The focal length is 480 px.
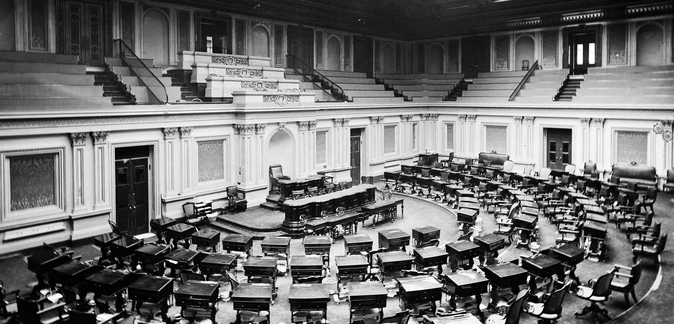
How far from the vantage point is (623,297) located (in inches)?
409

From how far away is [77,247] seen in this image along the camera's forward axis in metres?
14.8

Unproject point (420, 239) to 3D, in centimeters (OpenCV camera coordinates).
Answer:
(233, 216, 1351)

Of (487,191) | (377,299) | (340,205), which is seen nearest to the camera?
(377,299)

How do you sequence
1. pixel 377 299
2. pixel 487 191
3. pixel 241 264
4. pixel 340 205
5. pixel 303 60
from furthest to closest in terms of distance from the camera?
pixel 303 60
pixel 487 191
pixel 340 205
pixel 241 264
pixel 377 299

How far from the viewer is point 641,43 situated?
25.4 metres

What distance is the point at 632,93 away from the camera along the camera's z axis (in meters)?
22.8

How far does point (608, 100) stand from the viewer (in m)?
23.1

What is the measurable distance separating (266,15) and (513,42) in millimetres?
15467

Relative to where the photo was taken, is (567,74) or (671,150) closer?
(671,150)

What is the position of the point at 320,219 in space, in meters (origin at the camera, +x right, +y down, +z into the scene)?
(-0.56, 1.91, 16.12)

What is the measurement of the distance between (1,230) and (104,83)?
6212 millimetres

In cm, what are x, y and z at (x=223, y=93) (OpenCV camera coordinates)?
(-459, -279, 1955)

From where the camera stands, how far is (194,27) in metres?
21.9

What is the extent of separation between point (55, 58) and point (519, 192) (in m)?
18.1

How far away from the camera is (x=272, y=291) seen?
11.0 m

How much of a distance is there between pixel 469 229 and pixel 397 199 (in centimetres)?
409

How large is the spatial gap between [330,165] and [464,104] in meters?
9.72

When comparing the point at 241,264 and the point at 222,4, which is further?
the point at 222,4

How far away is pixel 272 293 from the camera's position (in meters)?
11.0

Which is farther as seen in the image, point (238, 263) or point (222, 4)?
point (222, 4)

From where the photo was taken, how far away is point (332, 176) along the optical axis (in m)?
23.2

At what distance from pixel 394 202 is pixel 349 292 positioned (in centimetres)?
863
